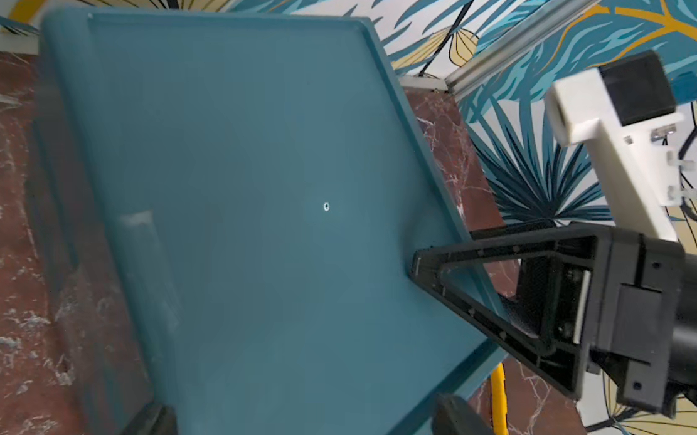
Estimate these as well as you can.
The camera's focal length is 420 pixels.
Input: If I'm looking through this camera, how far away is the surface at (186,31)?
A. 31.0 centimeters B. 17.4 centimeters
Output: B.
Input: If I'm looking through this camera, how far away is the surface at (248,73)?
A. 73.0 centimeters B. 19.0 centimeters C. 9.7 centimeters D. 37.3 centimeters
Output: B.
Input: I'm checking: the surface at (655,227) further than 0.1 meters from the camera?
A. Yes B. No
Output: A.
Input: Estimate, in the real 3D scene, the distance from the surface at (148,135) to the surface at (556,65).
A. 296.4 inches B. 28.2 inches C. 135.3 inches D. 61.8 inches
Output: B.
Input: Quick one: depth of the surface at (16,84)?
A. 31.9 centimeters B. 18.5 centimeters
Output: A.
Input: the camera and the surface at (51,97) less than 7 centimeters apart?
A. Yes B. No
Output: B.
